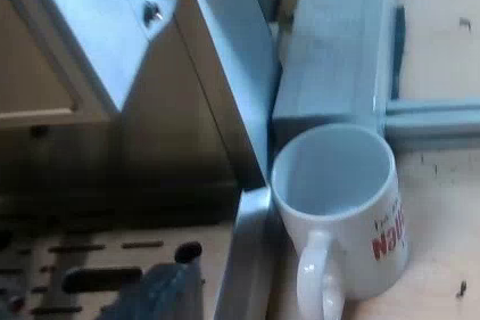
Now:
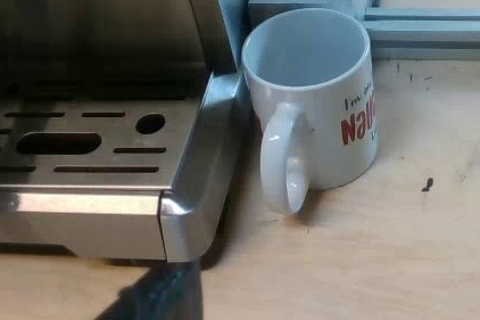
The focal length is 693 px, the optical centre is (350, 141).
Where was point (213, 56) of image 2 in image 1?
[242, 171]
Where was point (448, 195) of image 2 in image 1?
out of view
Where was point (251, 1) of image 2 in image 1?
[275, 115]
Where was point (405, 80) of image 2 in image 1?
[430, 172]
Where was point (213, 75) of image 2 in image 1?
[244, 192]
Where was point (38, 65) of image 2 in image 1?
[75, 192]
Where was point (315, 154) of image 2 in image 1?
[349, 272]
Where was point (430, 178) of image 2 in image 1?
[463, 281]
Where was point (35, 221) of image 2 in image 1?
out of view
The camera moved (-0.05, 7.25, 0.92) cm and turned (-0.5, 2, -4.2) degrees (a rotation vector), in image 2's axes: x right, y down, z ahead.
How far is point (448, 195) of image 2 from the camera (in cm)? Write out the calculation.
Same point in image 1: out of view, so can't triangulate
Depth ~ 46.1 cm
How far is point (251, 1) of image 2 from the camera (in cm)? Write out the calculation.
Same point in image 1: (275, 115)
Lens distortion: small
Without the rotation = (275, 115) rotated by (0.5, -2, 4.2) degrees = (253, 102)
Shift in y = 102 - 1 = 101 px
Pixels from centre = 102 - 141 = -39 px
Depth = (focal length * move down - pixels from centre * move ahead) / shift = (693 * 7.25 - (-39) * 0.92) / 101 = (5024.25 - (-35.88)) / 101 = 5060.13 / 101 = 50.1 cm
